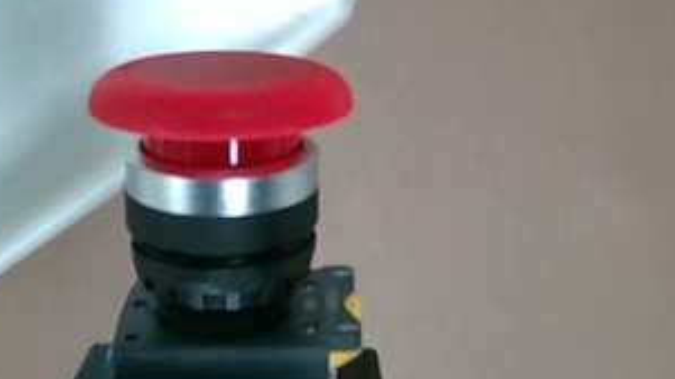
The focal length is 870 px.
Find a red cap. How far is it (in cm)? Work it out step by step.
Location: (220, 97)
Opposite edges: (90, 114), (348, 114)
Size in pixels = 348 - 90 = 258 px
Actual size ≈ 3.9 cm
Depth = focal length * actual size / size in pixels = 870 * 3.9 / 258 = 13.2 cm
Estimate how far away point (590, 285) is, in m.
0.51
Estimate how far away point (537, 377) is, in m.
0.50
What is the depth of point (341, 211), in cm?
48.6
